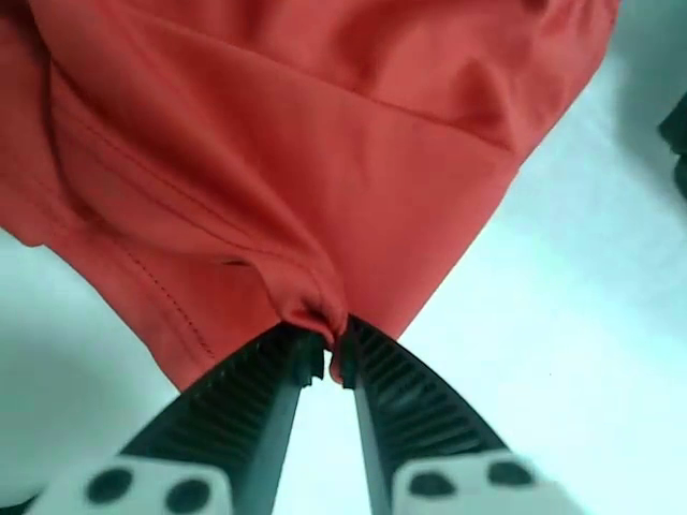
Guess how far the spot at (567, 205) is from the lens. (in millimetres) ~171 mm
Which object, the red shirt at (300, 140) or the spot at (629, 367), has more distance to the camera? the spot at (629, 367)
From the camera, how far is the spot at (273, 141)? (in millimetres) ~145 mm
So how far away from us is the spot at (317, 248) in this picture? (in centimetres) ~14.8 cm
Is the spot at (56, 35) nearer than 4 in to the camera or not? no
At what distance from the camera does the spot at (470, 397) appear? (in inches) ~7.1 in
